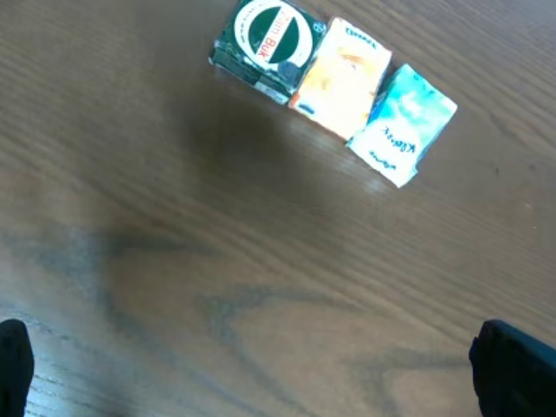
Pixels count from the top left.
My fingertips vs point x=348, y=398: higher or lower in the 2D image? Higher
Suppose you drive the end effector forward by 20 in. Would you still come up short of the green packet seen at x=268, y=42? No
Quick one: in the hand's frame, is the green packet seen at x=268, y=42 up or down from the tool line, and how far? Up: 1.0 in
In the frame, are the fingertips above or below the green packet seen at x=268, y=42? Below
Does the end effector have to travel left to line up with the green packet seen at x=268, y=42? No
